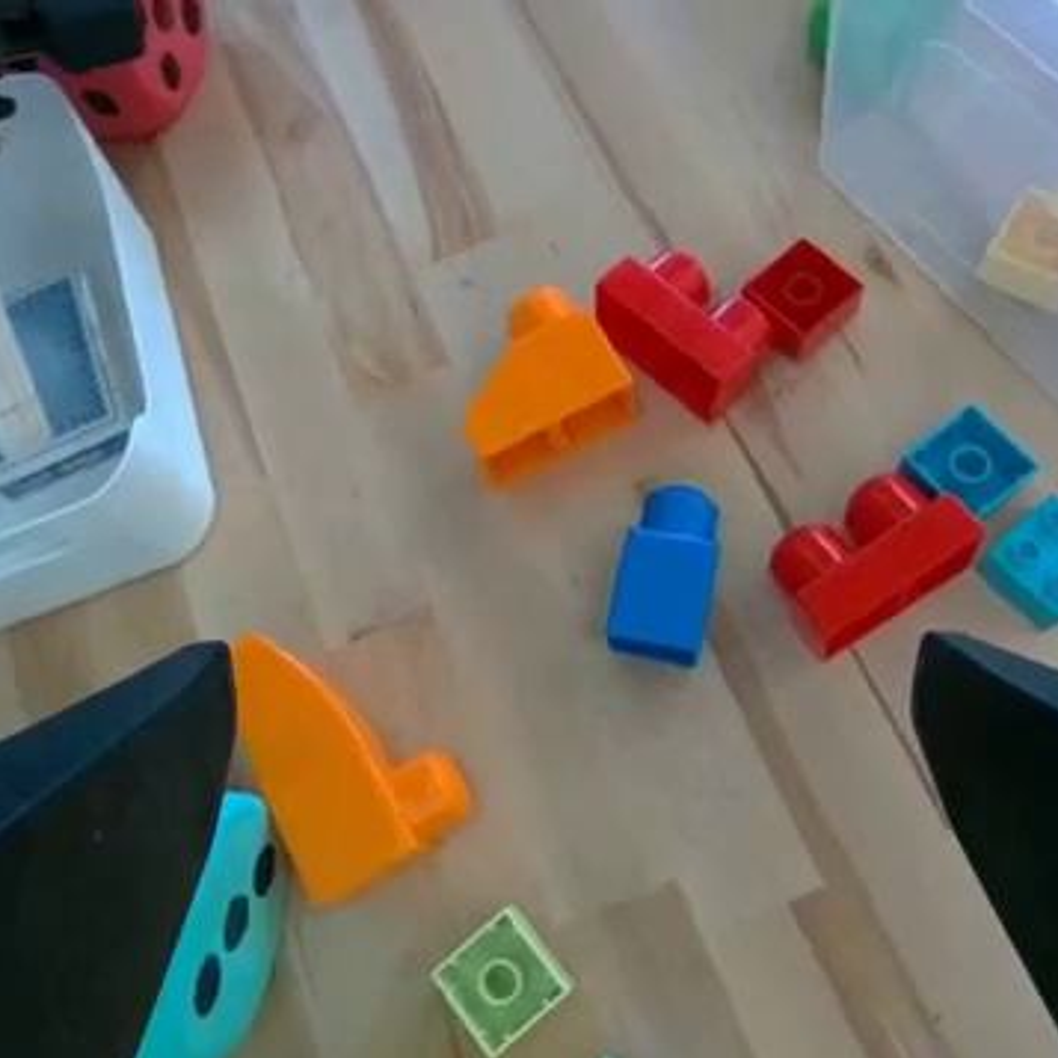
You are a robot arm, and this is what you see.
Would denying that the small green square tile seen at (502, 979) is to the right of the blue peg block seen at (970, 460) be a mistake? no
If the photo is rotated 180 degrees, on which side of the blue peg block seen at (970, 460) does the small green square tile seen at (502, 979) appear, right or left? right
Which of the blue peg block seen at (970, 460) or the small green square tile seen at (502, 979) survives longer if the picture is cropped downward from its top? the small green square tile
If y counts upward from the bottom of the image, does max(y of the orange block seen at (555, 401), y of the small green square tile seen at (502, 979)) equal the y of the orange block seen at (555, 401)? yes
